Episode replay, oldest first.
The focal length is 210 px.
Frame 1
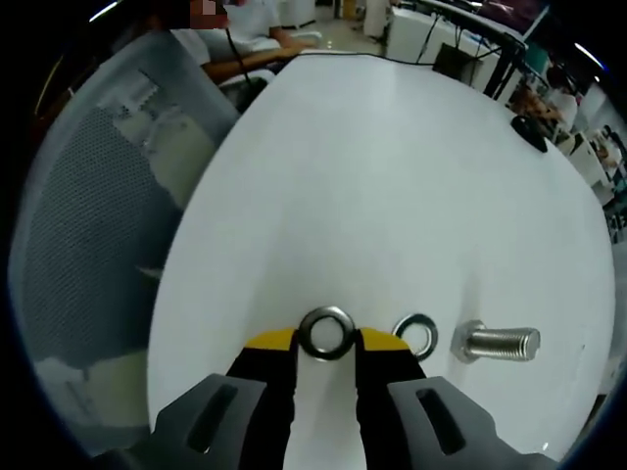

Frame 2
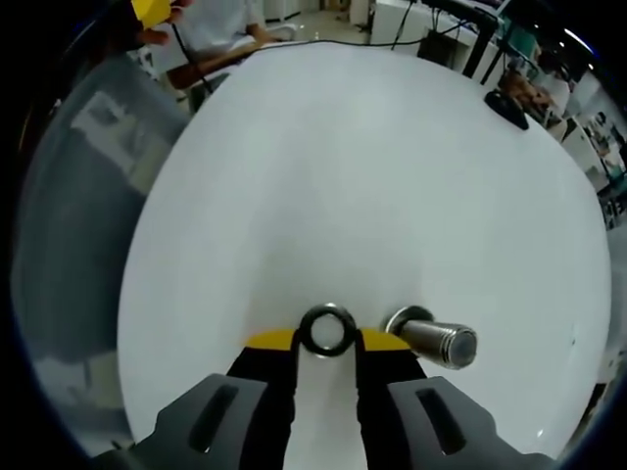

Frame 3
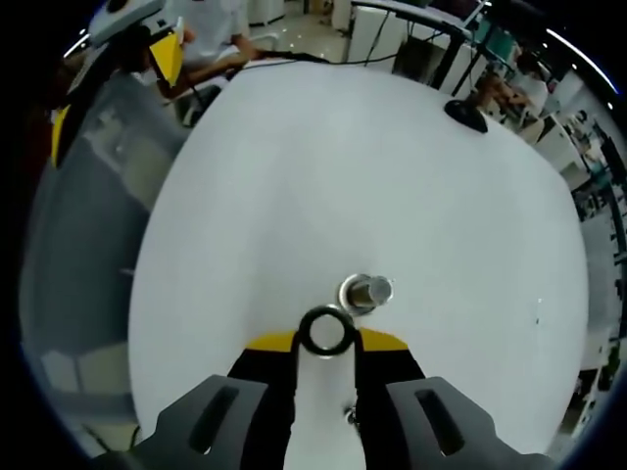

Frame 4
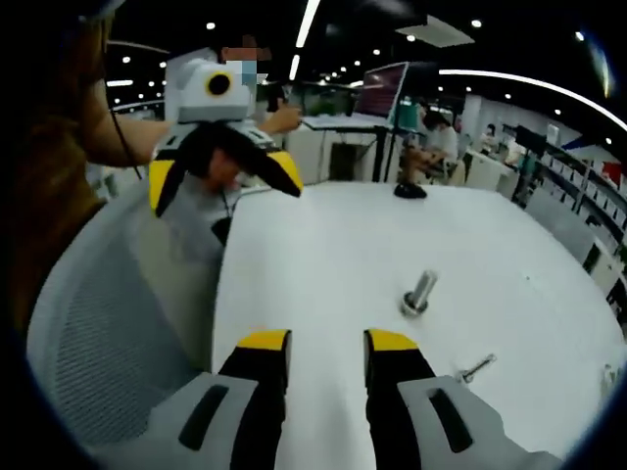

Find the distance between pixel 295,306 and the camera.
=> That's 24.4 cm.
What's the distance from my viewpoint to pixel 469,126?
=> About 321.4 cm.
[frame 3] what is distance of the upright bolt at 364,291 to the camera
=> It's 12.5 cm away.
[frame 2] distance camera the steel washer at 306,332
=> Estimated at 11.8 cm.
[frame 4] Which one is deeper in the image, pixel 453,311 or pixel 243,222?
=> Pixel 243,222, I'd say.
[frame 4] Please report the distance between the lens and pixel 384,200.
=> Its depth is about 50.8 cm.
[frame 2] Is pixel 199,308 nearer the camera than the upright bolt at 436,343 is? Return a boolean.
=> False
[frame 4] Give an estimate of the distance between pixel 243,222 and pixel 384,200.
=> That's roughly 34.3 cm.
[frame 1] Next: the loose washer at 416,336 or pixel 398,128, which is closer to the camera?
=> The loose washer at 416,336 is closest.
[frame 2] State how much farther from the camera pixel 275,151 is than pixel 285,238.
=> Pixel 275,151 is 2.3 cm farther back.
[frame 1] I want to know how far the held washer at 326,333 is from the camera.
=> About 11.9 cm.
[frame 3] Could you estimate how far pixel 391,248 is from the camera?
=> Approximately 19.5 cm.
